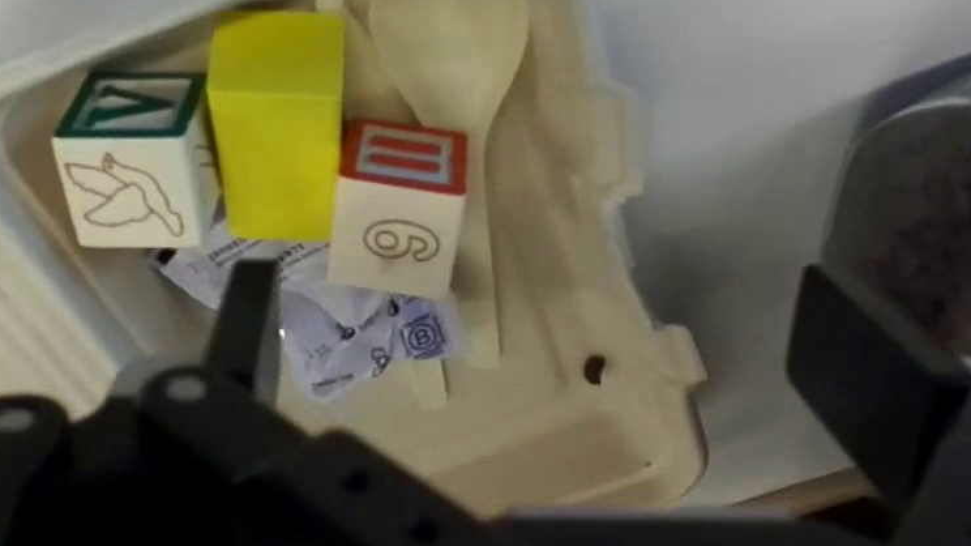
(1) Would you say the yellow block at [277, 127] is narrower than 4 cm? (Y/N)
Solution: Y
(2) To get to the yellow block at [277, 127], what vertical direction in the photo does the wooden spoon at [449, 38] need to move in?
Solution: Down
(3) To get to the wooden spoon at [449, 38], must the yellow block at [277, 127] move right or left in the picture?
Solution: Right
